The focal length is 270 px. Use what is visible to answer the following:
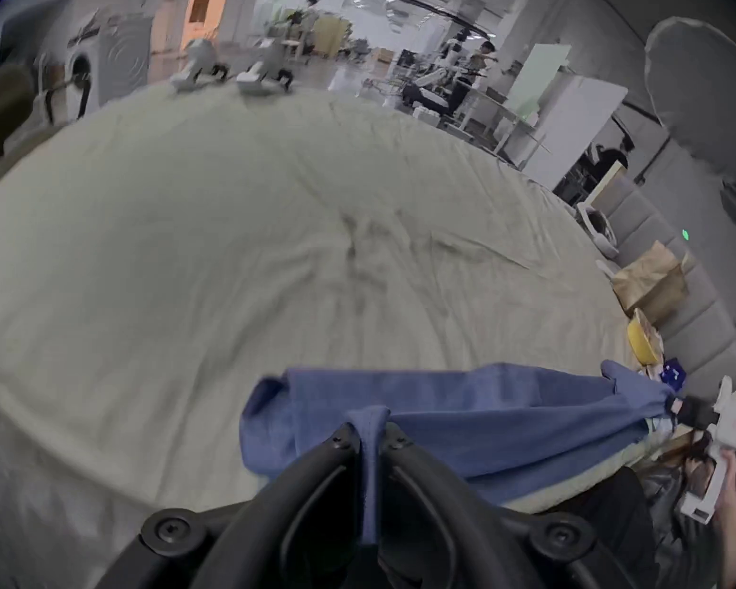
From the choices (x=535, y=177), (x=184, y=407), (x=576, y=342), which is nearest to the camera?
(x=184, y=407)

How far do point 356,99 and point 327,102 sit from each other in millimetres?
199

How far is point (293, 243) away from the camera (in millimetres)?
268

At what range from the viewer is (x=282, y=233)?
27.2 cm

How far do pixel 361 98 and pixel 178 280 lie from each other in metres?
0.969

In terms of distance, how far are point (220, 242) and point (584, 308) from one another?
0.655 meters

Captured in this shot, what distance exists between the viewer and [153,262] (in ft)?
0.650

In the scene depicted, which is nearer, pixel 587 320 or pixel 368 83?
pixel 587 320

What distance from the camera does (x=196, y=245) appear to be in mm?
226

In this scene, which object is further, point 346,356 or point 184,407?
point 346,356

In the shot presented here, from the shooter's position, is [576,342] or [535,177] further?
[535,177]

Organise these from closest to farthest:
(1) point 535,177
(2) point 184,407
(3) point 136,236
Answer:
(2) point 184,407, (3) point 136,236, (1) point 535,177

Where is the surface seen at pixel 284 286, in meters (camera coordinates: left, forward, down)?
(0.074, 0.232, -0.007)

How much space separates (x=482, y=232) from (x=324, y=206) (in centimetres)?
28.1

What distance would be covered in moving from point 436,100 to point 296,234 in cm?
418.1

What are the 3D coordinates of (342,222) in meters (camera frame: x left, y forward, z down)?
(0.030, 0.312, -0.086)

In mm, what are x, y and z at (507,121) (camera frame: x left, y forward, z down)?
(-2337, 3597, -2984)

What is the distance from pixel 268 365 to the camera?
18.5 centimetres

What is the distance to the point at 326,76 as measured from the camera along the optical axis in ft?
11.513

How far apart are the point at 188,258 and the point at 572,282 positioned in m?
0.700

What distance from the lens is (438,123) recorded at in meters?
2.970

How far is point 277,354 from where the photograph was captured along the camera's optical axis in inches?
7.58

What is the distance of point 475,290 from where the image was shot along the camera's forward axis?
1.083ft
